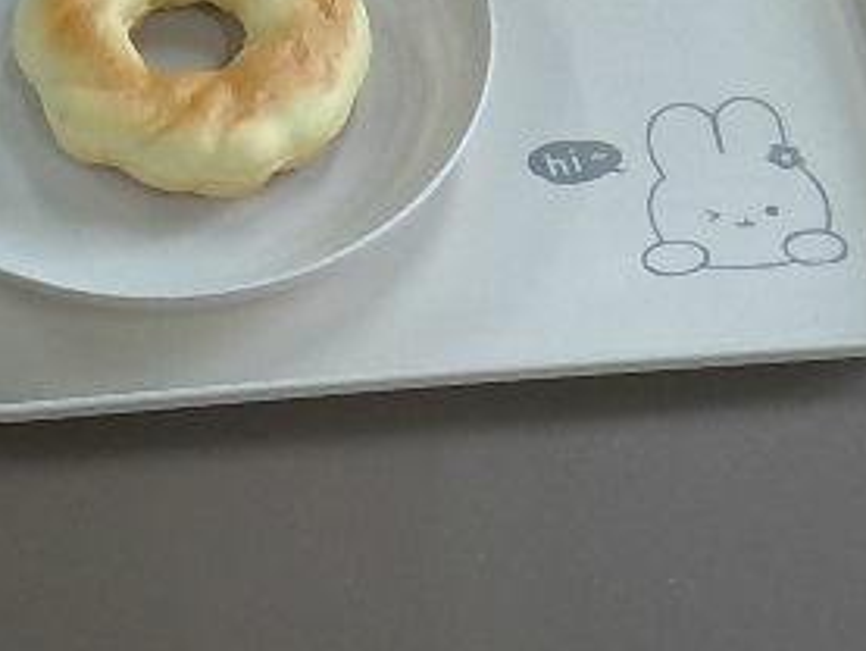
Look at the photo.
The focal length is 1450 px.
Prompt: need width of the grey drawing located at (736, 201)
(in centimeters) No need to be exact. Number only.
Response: 5

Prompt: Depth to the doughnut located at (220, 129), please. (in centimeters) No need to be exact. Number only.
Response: 41

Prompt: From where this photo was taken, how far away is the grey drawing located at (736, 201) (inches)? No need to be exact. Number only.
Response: 17

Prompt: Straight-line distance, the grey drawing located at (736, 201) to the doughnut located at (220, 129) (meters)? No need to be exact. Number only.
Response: 0.15

